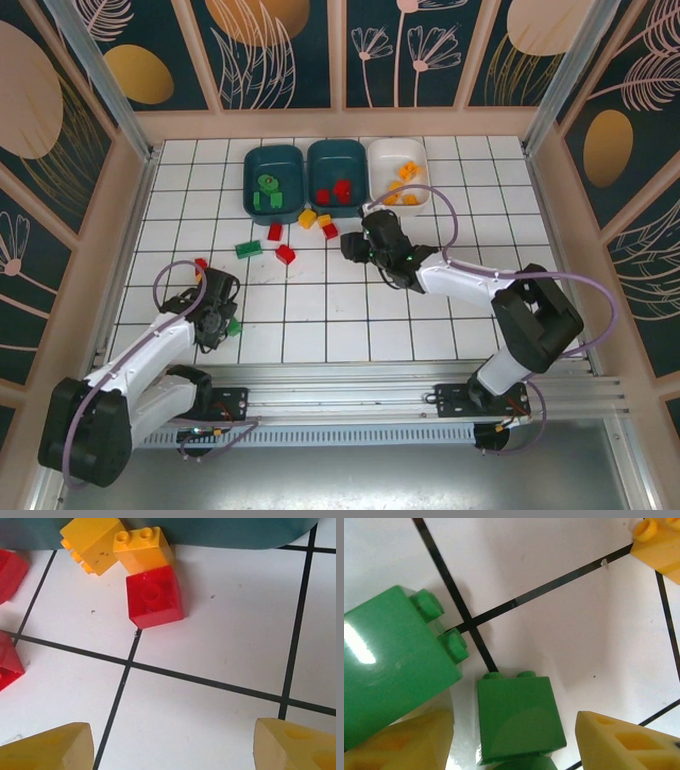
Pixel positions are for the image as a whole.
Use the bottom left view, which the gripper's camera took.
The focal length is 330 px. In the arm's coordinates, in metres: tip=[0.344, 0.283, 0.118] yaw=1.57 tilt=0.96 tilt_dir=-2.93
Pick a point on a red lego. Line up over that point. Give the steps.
Red lego: pixel (155, 596)
Going straight down, the gripper lands at: (225, 759)
Error right in the image ~ -0.031 m
Error up in the image ~ 0.095 m
Image right, in the arm's axes = (cos(yaw), sin(yaw)) = (cos(1.57), sin(1.57)) = (0.001, 1.000)
Image up, in the arm's axes = (-sin(yaw), cos(yaw)) = (-1.000, 0.001)
Move = error right * image right + error up * image up = -0.031 * (0.001, 1.000) + 0.095 * (-1.000, 0.001) = (-0.095, -0.031) m
New position = tip + move = (0.344, 0.283) + (-0.095, -0.031) = (0.249, 0.252) m
Distance to move = sqrt((-0.095)**2 + (-0.031)**2) = 0.100 m
Lined up before the move (within 0.02 m)? 0.100 >= 0.02, so no
